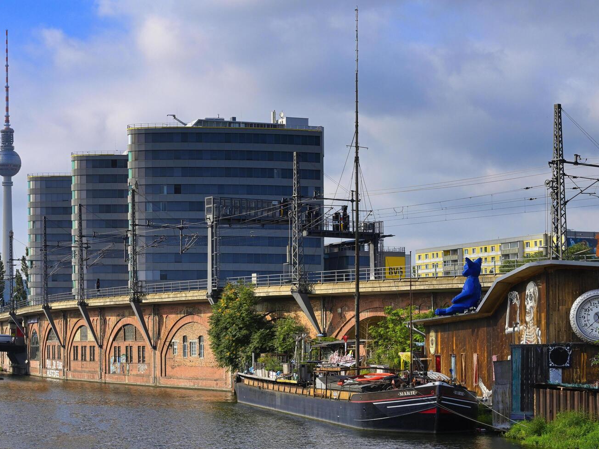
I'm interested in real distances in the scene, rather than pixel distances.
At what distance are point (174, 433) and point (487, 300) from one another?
1638cm

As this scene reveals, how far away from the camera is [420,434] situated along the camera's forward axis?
39.1 metres

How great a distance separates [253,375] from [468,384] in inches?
679

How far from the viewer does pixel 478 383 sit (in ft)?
141

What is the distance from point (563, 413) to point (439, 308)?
18.8 m

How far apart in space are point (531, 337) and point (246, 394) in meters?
24.3

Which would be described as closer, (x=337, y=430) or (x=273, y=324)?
(x=337, y=430)

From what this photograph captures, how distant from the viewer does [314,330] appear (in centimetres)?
6159

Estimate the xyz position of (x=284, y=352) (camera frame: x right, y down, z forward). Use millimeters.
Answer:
(-1014, 8563, 59939)

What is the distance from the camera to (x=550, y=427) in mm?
33488

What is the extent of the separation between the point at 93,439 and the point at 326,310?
888 inches

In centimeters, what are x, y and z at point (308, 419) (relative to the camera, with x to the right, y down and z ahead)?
(45, 1018, 4653)

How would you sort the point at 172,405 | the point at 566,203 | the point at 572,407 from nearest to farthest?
the point at 572,407
the point at 566,203
the point at 172,405

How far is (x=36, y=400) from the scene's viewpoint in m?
63.9

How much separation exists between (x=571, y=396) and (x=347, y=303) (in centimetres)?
2743

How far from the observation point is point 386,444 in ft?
120

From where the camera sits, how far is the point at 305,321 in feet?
206

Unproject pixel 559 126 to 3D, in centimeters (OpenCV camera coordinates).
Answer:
(1334, -504, 4580)

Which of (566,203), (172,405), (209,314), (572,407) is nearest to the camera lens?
(572,407)

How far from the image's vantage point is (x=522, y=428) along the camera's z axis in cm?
3505

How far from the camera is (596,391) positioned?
109 ft

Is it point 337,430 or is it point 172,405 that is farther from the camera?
point 172,405

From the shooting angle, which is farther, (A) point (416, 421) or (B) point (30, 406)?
(B) point (30, 406)
